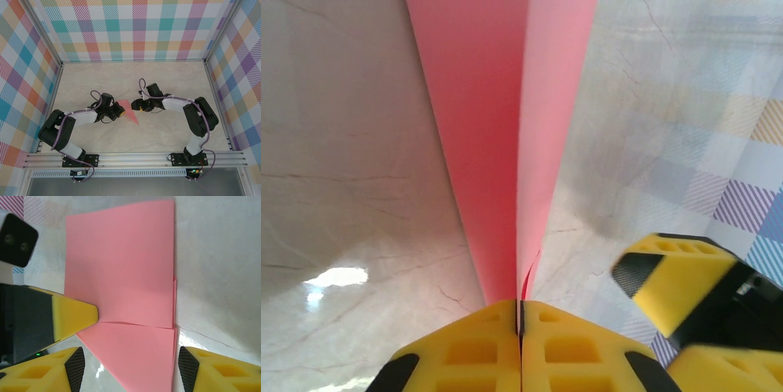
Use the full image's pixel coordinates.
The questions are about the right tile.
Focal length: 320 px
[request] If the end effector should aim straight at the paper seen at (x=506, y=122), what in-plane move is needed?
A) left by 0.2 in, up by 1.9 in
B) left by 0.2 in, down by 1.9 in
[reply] A) left by 0.2 in, up by 1.9 in
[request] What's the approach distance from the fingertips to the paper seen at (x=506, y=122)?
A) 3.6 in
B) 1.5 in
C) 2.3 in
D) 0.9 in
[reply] B) 1.5 in
